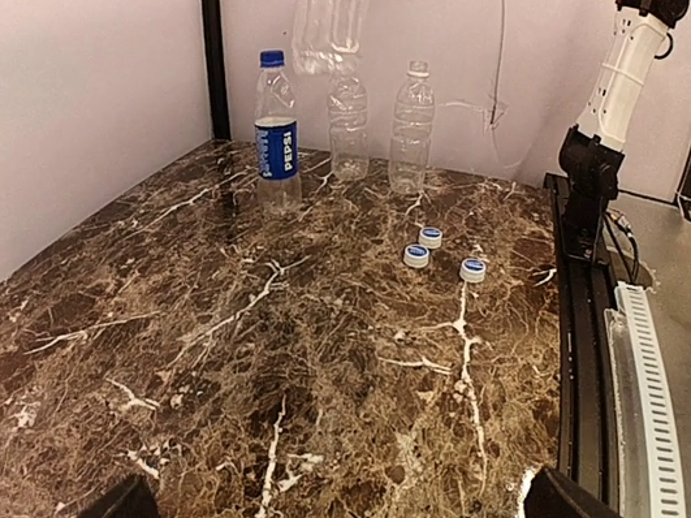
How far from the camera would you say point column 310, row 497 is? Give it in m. About 0.298 m
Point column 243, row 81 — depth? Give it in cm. About 93.1 cm
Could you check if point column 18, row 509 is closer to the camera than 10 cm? No
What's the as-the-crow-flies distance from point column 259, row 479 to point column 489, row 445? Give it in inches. About 7.4 in
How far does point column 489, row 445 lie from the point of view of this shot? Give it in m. About 0.333 m
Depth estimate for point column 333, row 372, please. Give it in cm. About 40.1 cm
